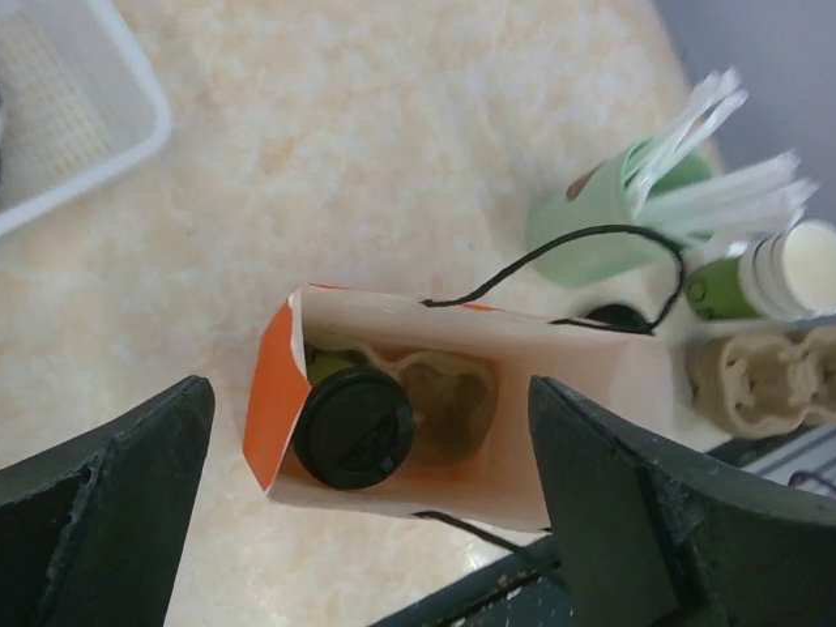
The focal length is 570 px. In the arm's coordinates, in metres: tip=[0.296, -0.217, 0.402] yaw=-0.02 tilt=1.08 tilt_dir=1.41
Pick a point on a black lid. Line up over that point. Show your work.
Black lid: at (353, 434)
Where the gripper would land: (301, 404)
Error right in the picture ≈ 0.053 m
Error up in the picture ≈ -0.016 m
Picture right, in the arm's axes = (cos(yaw), sin(yaw)) = (cos(-0.02), sin(-0.02)) = (1.000, -0.020)
Picture up, in the arm's axes = (-sin(yaw), cos(yaw)) = (0.020, 1.000)
Move = error right × picture right + error up × picture up = 0.053 × (1.000, -0.020) + (-0.016) × (0.020, 1.000) = (0.053, -0.017) m
Target = tip + move = (0.296, -0.217) + (0.053, -0.017) = (0.349, -0.234) m
Distance to move = √(0.053² + (-0.017)²) = 0.056 m
Lined up already (within 0.02 m)? 0.056 ≥ 0.02, so no
